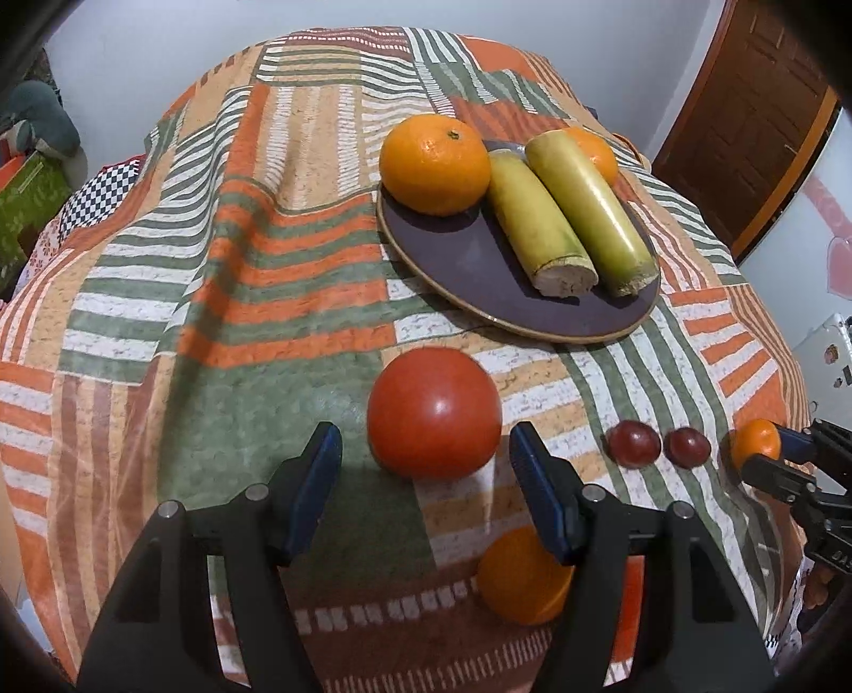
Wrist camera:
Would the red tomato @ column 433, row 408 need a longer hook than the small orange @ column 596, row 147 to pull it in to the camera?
no
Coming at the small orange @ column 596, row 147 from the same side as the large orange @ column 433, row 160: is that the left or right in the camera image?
left
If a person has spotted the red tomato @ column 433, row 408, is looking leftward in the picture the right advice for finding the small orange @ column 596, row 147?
no
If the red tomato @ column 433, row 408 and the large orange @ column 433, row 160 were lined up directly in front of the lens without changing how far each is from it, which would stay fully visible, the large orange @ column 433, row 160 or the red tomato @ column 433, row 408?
the red tomato
